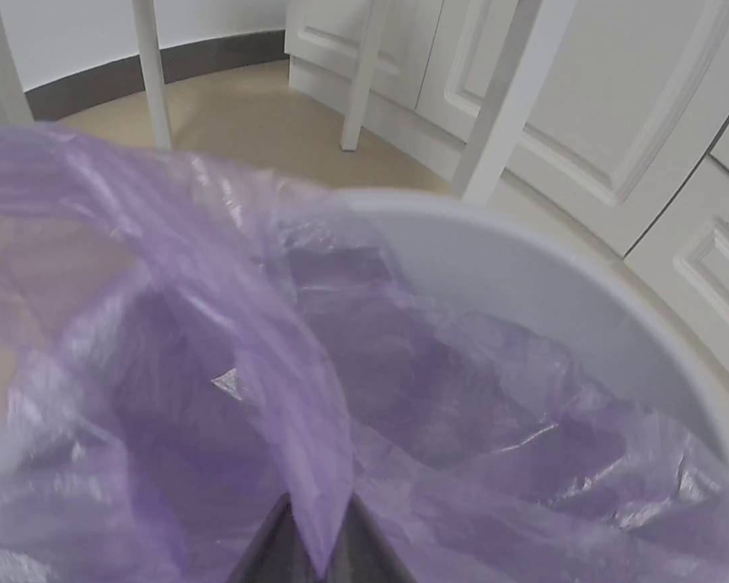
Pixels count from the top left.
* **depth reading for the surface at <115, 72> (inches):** 24
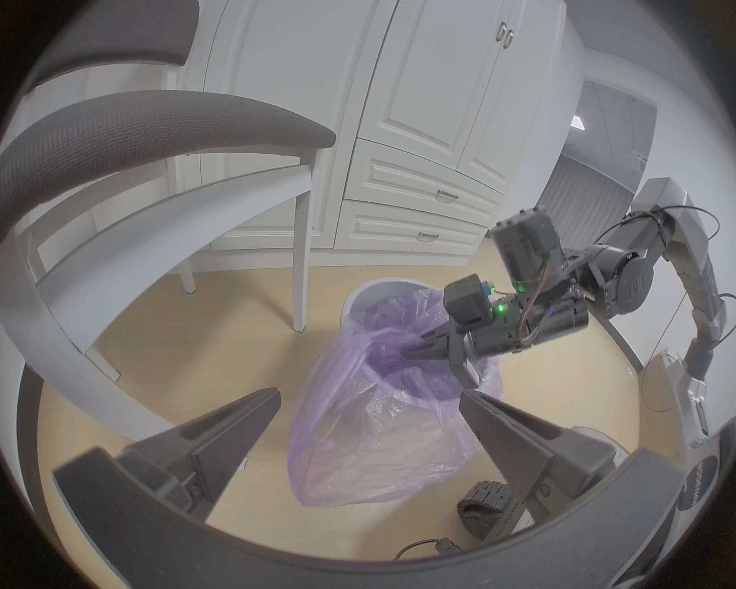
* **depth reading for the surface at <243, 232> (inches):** 20
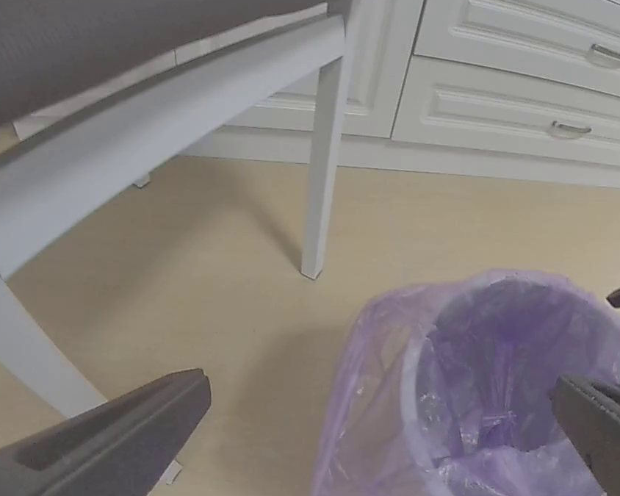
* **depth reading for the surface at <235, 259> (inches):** 24
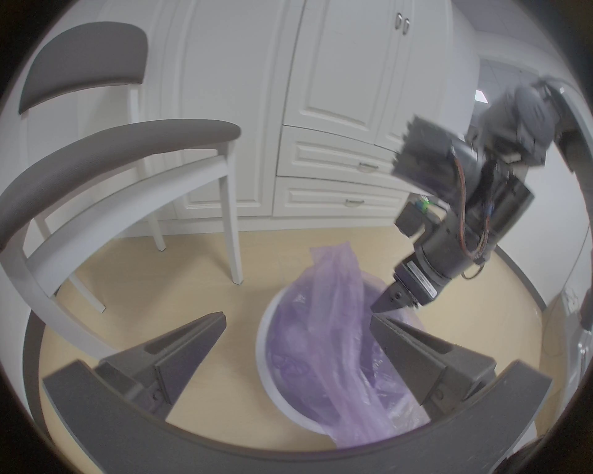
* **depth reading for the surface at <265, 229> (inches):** 29
